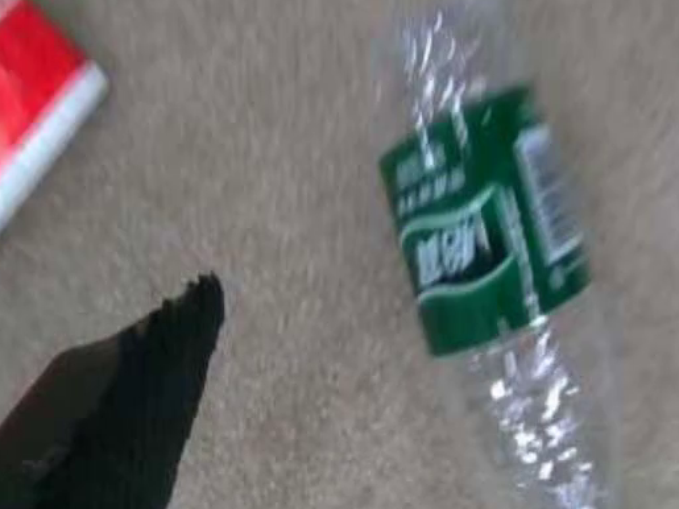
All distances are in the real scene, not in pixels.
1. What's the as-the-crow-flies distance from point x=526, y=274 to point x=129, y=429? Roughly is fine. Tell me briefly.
I'd say 14 cm.
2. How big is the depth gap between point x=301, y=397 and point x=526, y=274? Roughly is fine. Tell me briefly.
About 5 cm further away.
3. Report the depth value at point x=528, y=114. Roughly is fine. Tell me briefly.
Roughly 21 cm from the viewpoint.
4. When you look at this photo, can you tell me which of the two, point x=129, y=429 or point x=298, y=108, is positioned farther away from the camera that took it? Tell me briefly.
Point x=298, y=108, it's more distant.
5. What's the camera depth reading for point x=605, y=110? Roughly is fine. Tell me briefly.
Roughly 26 cm from the viewpoint.
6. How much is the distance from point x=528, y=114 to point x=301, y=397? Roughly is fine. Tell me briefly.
About 12 cm apart.
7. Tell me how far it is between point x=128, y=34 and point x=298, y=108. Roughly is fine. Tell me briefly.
Around 7 cm.
